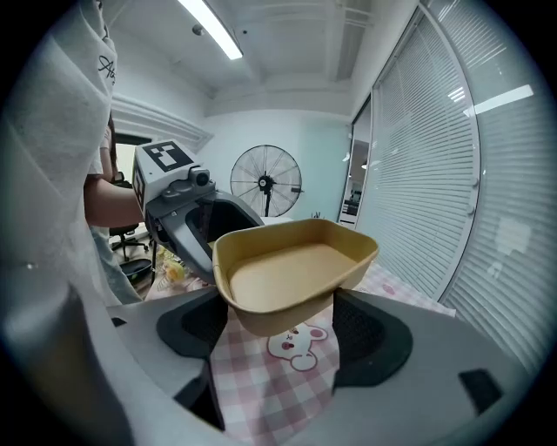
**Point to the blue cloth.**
I don't see a blue cloth.

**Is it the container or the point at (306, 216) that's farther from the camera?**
The point at (306, 216), I'd say.

